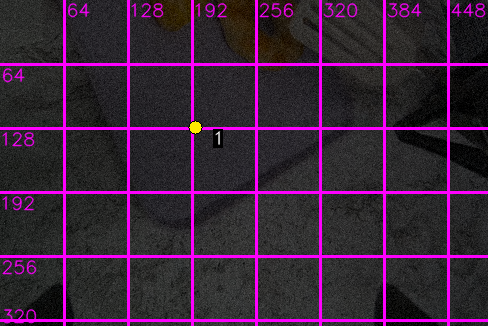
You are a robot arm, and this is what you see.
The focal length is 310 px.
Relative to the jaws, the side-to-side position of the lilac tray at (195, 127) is 0.018 m to the left.
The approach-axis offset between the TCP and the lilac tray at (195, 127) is 0.181 m.
